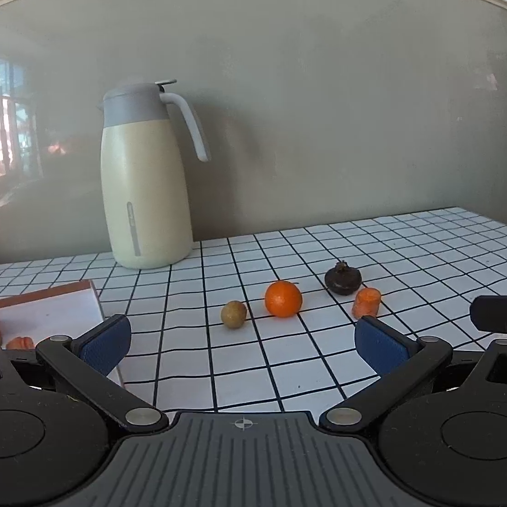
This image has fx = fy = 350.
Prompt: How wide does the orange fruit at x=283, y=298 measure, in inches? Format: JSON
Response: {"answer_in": 1.5}

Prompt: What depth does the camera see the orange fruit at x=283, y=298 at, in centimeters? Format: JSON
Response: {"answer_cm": 34.2}

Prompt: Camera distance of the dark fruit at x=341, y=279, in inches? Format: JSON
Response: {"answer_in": 14.9}

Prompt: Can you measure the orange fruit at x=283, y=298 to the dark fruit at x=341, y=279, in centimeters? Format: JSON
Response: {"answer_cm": 8.1}

